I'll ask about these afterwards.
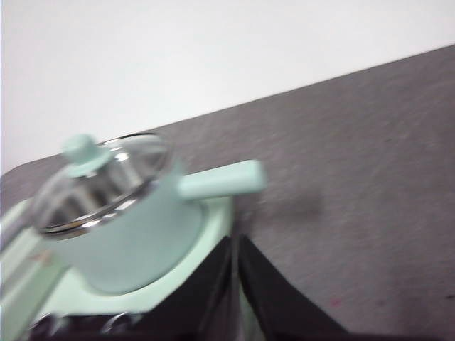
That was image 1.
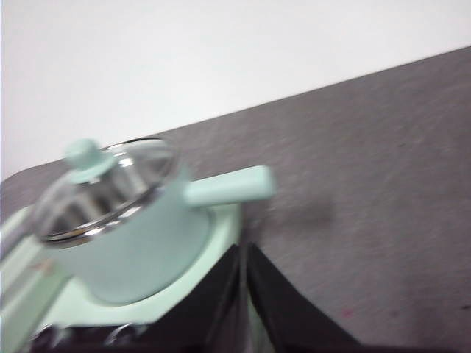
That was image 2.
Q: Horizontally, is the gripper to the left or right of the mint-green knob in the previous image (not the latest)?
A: Right
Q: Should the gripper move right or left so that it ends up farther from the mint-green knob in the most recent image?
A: Right
